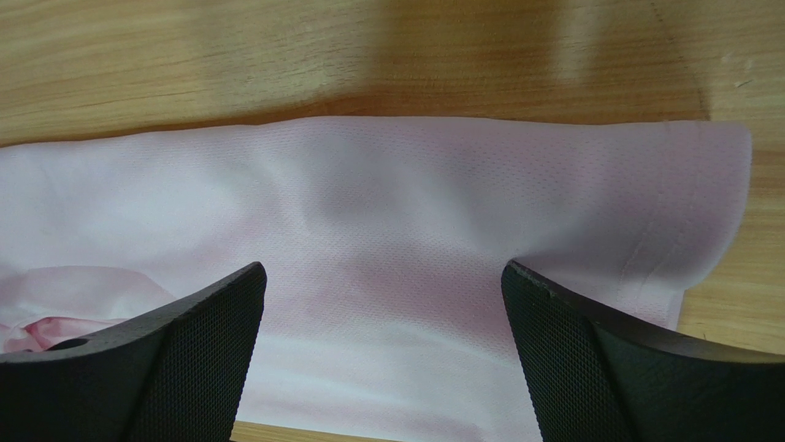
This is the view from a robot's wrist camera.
The cloth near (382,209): still ahead of the fingertips after they advance 3.9 centimetres in the direction they face? Reply YES or NO. NO
